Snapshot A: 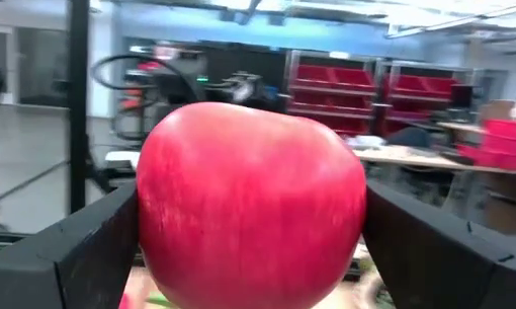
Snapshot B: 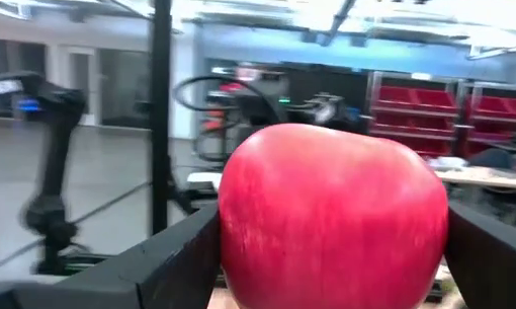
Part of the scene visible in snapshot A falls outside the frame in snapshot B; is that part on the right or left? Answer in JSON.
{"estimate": "right"}
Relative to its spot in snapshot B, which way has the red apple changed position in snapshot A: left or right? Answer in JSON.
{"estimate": "left"}
